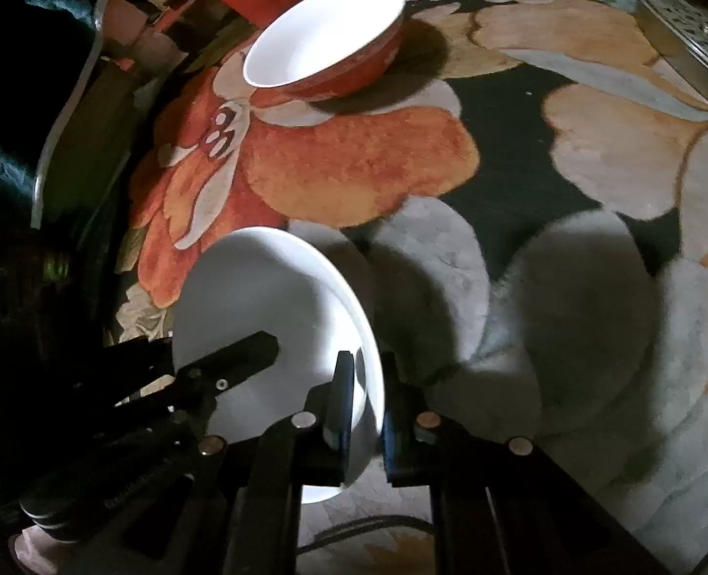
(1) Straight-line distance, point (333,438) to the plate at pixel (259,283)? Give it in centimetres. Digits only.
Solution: 9.6
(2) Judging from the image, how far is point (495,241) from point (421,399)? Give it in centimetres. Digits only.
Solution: 7.8
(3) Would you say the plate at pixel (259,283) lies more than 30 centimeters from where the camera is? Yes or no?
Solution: No.
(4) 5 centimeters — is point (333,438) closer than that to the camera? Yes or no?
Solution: No.
